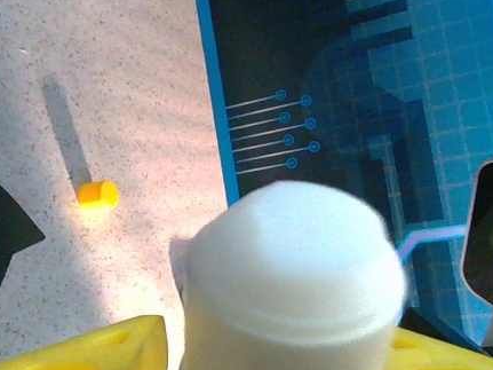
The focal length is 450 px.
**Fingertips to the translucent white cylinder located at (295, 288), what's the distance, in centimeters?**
4.8 centimeters

